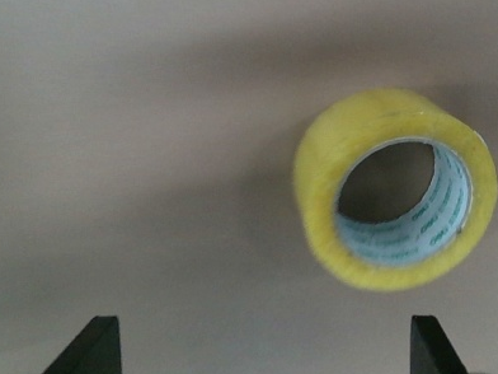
1. So is the tape at x=402, y=252 left of the fingers, or right of them?
right
2. Forward gap along the gripper's axis between gripper tips and the tape at x=402, y=252, in centimetres? No need to be exact. Spell it out.
twelve centimetres
